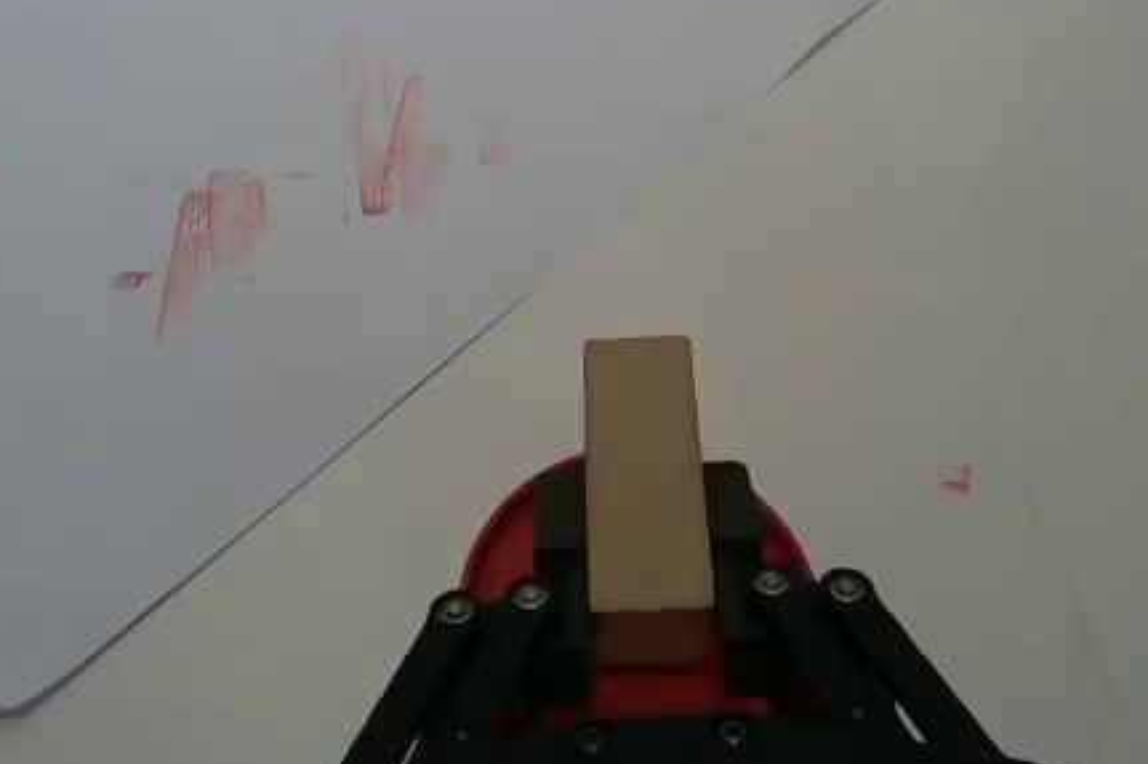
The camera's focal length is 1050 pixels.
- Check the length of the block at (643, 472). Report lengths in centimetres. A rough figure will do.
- Taking its longest dimension, the block at (643, 472) measures about 5 cm.
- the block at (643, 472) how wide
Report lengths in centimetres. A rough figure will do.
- The block at (643, 472) has a width of 2 cm.
